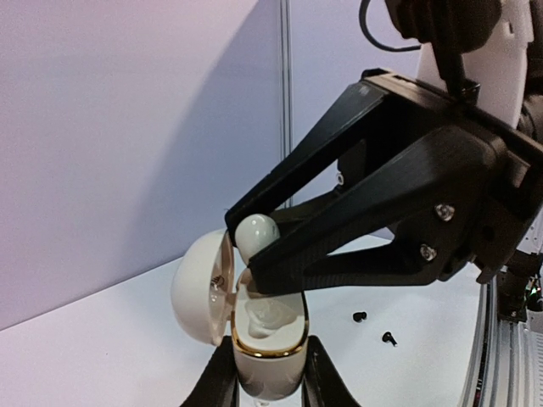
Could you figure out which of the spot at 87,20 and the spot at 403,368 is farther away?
spot at 87,20
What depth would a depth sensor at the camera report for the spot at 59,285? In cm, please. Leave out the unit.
49.5
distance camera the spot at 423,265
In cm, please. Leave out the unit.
9.5
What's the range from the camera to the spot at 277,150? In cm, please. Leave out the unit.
101.3
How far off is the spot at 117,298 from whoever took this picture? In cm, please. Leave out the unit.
55.1
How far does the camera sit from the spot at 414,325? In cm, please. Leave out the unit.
45.4
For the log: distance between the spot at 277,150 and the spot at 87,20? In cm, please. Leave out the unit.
72.9
